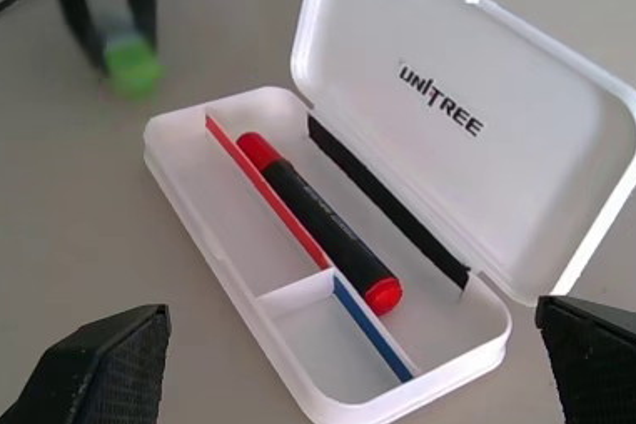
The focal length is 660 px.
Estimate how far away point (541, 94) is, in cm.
22.6
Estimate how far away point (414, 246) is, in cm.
28.9
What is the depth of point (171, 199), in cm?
30.6
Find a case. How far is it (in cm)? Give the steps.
Location: (509, 147)
Edges: (249, 328), (523, 22)
Size in the image = sqrt((523 - 249)**2 + (328 - 22)**2) = 411 px
Actual size ~ 14.7 cm
Depth = focal length * actual size / size in the image = 660 * 14.7 / 411 = 23.6 cm
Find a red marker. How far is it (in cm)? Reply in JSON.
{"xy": [366, 272], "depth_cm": 26.1}
